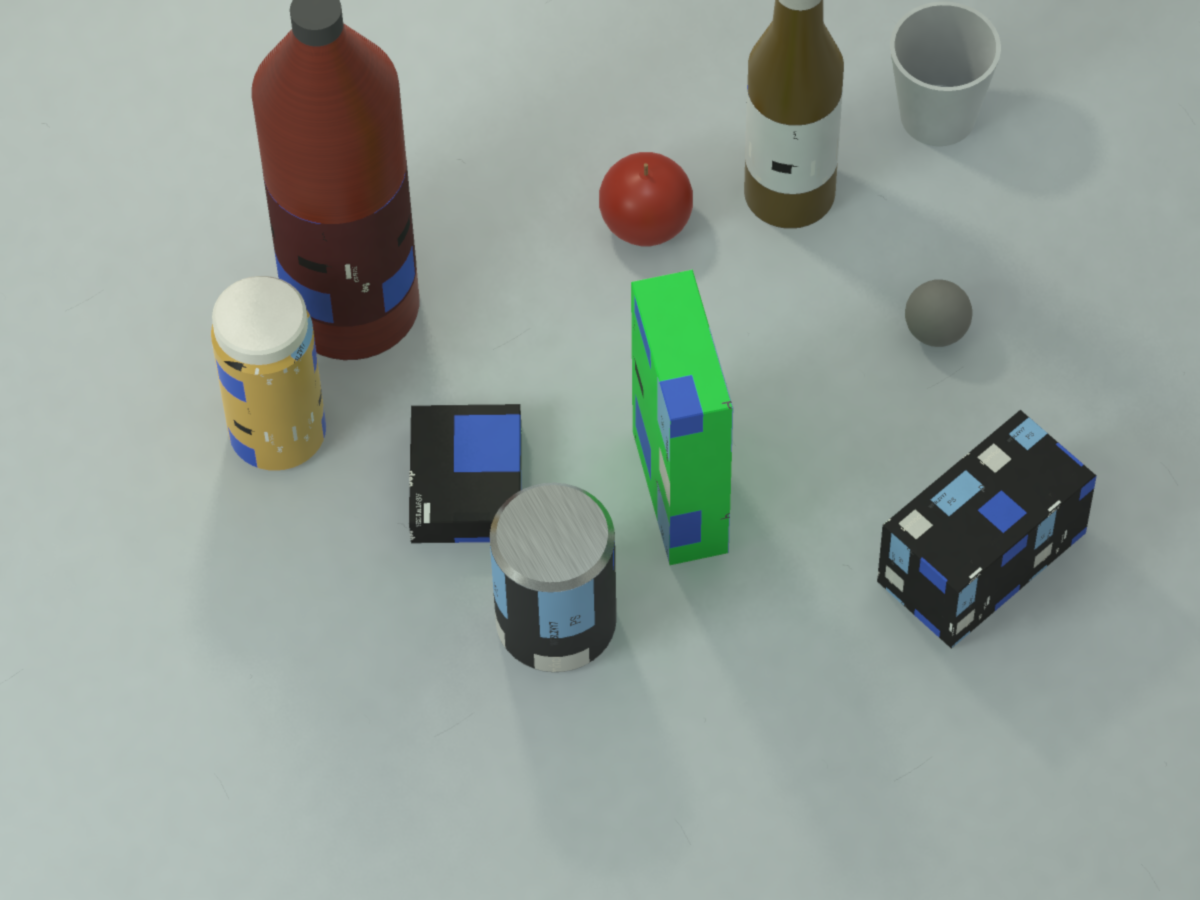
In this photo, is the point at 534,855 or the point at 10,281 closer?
the point at 534,855

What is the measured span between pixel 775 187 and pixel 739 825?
0.43 meters

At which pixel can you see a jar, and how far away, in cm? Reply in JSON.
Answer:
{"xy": [268, 373], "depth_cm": 239.7}

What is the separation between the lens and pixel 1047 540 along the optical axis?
2424mm

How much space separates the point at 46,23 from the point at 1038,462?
753mm

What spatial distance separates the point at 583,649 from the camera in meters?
2.40

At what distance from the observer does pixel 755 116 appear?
250.6cm

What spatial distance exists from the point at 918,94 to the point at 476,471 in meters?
0.38

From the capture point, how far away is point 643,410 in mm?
2432

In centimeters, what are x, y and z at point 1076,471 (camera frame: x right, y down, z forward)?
(28.8, 1.3, 241.0)

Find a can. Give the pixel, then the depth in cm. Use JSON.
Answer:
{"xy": [554, 576], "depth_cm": 233.4}

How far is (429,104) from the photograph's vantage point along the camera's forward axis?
2645 millimetres

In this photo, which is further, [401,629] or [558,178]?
[558,178]

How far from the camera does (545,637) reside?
2.38 meters

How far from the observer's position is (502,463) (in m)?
2.47

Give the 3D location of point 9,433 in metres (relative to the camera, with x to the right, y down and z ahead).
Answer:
(-0.373, -0.010, 2.518)

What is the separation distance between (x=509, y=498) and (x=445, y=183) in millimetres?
323

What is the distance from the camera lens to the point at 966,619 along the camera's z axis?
2.41 meters
